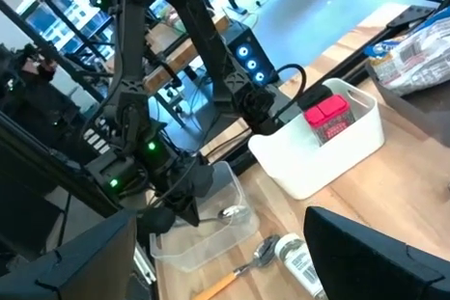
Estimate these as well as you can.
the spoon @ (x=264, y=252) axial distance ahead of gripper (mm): 329
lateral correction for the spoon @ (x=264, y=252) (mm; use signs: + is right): +96
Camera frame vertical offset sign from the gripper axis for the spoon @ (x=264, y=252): down
